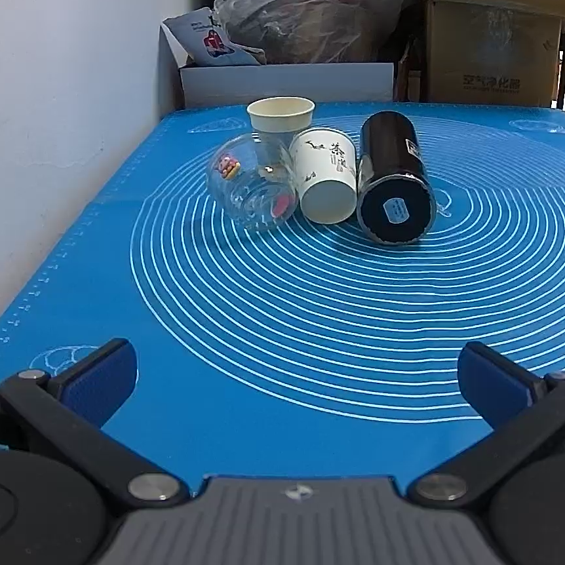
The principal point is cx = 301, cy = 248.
What is the position of the plain paper cup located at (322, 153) in millimeters, measured from the camera along the axes x right, y down, z forward?
(18, -67, 440)
